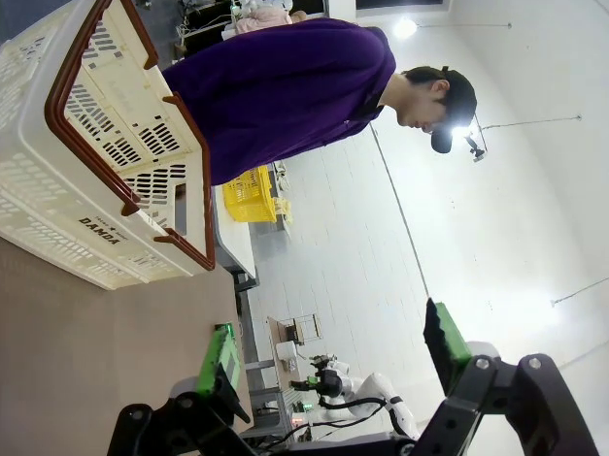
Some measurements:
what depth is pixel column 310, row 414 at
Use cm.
264 centimeters
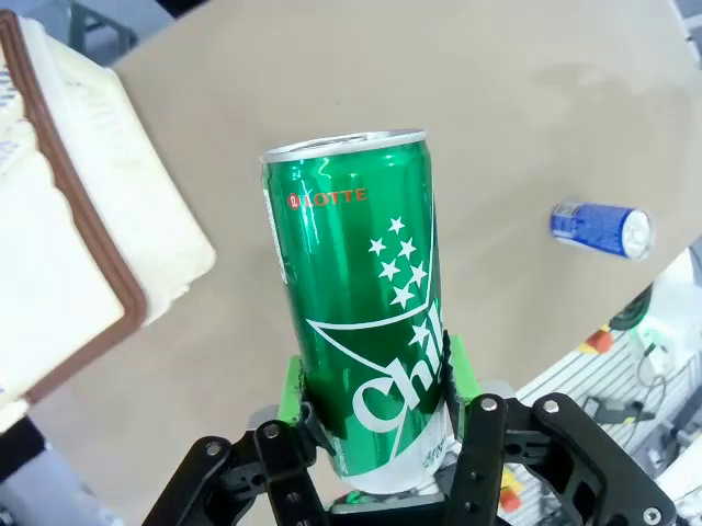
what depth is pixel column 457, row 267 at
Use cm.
44 centimeters
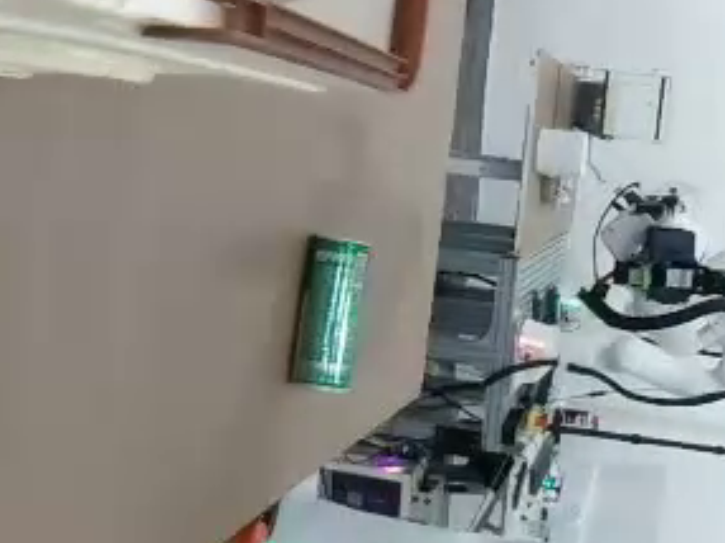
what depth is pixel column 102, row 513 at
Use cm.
55 centimeters
